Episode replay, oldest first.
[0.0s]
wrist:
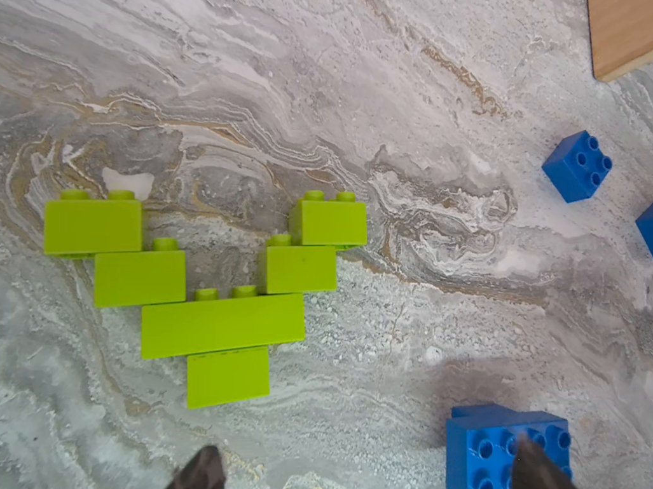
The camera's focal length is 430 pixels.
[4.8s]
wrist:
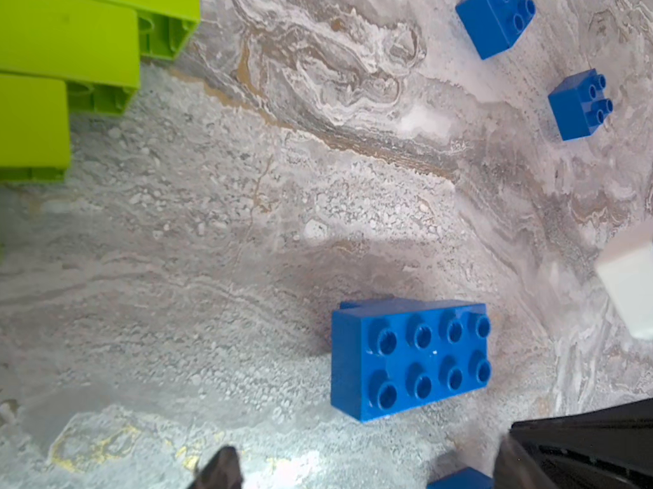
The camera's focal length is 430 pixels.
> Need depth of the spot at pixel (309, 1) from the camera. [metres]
0.174 meters.
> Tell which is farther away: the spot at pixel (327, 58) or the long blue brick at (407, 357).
The spot at pixel (327, 58).
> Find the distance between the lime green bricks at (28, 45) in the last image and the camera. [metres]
0.102 meters.
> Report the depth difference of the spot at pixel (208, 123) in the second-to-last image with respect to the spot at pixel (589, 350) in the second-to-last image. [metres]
-0.056 meters.
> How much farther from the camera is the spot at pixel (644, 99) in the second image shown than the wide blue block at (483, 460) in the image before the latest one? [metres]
0.138 meters.
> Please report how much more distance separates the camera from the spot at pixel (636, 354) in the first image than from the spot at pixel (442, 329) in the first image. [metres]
0.041 meters.
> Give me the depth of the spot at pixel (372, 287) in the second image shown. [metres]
0.190 meters.
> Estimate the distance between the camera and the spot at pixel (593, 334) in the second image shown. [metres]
0.290 meters.
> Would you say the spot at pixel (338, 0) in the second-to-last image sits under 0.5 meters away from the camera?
Yes.
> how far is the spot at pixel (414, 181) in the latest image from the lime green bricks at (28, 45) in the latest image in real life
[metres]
0.150 meters.
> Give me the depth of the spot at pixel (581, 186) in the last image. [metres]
0.284 meters.
